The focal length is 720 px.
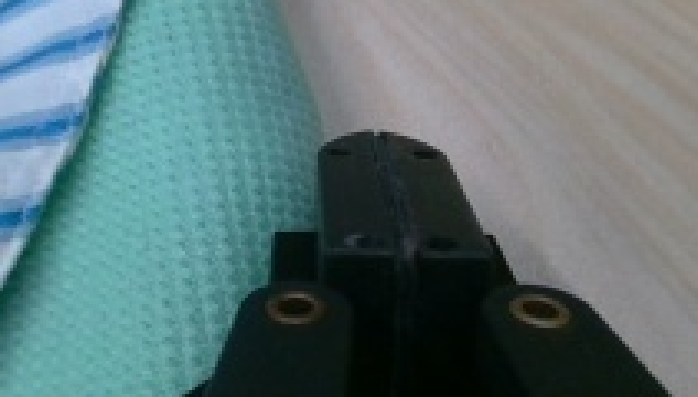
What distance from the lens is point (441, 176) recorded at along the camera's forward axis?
3.59 inches

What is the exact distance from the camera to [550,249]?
0.430 feet

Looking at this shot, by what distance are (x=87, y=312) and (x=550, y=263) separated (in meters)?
0.079

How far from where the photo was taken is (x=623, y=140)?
0.138 metres

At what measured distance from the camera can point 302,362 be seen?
0.062m

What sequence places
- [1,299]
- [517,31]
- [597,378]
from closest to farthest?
[597,378] < [1,299] < [517,31]

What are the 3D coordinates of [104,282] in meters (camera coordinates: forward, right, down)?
(0.093, -0.032, 0.011)

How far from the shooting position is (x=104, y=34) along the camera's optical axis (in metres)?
0.104

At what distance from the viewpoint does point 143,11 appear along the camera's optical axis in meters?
0.106

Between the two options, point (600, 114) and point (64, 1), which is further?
point (600, 114)

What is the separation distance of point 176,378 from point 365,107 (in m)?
0.072

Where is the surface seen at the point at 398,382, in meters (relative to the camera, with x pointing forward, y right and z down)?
(0.078, 0.005, 0.019)

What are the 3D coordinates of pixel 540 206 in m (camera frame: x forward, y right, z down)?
(0.134, 0.035, 0.001)

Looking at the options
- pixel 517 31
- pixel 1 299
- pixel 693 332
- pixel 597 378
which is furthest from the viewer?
pixel 517 31

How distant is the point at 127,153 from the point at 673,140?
0.100 metres

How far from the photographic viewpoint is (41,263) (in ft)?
0.313

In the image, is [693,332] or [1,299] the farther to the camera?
[693,332]

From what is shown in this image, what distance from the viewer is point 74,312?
92mm

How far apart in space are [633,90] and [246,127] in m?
0.082

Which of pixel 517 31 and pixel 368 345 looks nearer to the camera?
pixel 368 345

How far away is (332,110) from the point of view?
0.466 ft

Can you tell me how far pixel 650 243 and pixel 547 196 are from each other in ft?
0.062

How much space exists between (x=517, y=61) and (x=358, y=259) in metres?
0.085
